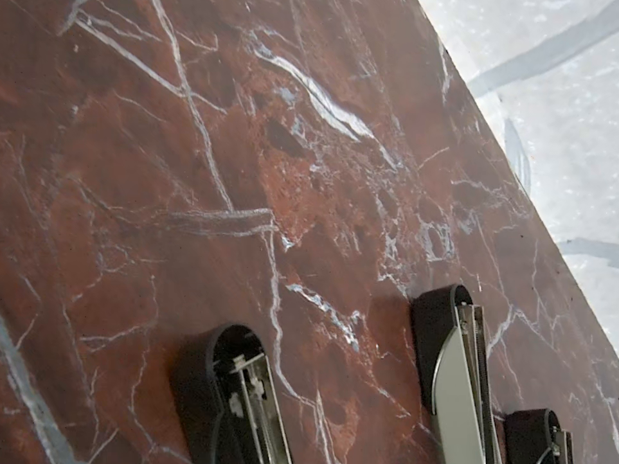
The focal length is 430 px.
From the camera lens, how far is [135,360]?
0.450ft

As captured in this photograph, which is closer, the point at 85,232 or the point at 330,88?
the point at 85,232

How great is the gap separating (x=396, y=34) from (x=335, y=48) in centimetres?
8.9

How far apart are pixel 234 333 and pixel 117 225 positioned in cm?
5.5

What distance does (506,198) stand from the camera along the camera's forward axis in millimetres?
443

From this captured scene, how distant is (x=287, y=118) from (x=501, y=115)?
1.055 ft

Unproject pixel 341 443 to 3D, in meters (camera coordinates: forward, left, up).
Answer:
(0.208, -0.013, -0.092)

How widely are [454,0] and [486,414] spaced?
33.1 cm

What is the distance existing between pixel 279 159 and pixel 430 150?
166 mm

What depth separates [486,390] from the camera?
0.865 ft

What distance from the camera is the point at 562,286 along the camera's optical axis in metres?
0.498

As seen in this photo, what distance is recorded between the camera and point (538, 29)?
1.425 ft

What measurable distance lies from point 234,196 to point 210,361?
0.080 meters

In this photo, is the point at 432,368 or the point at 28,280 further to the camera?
the point at 432,368

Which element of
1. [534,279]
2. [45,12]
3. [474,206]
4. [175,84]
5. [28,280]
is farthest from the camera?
[534,279]

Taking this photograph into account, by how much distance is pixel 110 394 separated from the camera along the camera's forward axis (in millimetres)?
128

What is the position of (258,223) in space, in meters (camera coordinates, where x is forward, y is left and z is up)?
(0.198, 0.024, 0.004)

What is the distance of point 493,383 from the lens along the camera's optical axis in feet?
1.120

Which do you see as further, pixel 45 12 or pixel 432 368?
pixel 432 368

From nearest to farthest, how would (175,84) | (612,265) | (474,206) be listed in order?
(175,84)
(474,206)
(612,265)

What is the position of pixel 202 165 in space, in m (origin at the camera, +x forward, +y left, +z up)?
(0.181, 0.046, 0.027)

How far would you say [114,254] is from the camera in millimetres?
140

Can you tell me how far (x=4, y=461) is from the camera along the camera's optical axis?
0.330 ft
